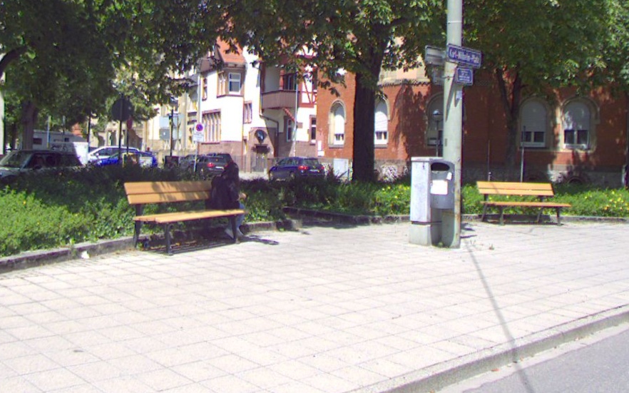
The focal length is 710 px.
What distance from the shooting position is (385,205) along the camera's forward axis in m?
15.0

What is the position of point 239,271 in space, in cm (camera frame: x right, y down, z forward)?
(-82, 79, 776)

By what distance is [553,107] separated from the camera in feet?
126

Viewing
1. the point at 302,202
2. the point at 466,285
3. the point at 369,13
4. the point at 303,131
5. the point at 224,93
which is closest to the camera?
the point at 466,285

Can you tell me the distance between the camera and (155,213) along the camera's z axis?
344 inches

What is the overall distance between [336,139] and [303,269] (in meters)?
36.1

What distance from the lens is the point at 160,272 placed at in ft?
23.9

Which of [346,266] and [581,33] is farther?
[581,33]

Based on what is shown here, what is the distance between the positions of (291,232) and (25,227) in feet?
15.3

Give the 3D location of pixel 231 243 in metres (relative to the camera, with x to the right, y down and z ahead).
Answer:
(-1.14, 0.61, 9.58)

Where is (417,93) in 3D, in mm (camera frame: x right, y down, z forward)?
(5065, -5075, 37349)

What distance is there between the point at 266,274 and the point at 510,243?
5.65 metres

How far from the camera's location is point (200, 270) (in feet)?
24.8

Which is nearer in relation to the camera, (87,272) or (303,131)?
(87,272)

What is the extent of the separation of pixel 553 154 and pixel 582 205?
21.5 meters

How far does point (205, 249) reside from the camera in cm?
889

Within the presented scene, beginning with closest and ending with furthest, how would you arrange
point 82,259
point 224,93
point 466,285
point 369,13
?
point 82,259, point 466,285, point 369,13, point 224,93

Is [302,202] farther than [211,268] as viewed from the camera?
Yes

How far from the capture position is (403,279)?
8155mm

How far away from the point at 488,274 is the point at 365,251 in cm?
166

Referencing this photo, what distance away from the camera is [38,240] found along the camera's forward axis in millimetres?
7559

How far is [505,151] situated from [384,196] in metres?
24.7

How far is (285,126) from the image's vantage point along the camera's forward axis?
5777 cm
